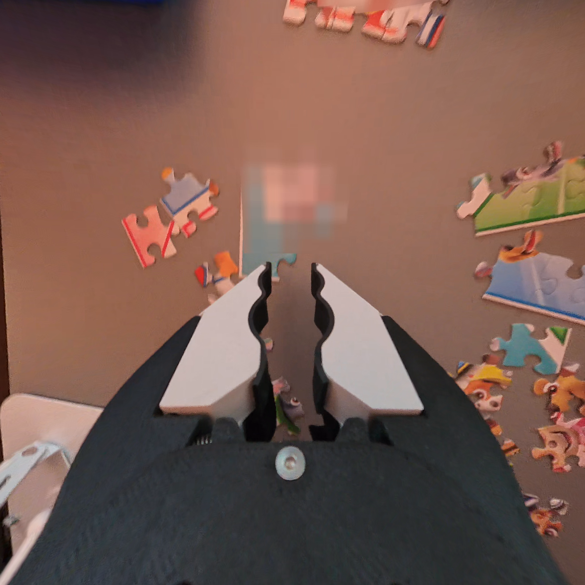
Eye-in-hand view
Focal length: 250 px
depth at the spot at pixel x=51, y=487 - 24 cm
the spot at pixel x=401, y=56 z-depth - 16 cm
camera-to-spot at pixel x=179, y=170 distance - 19 cm
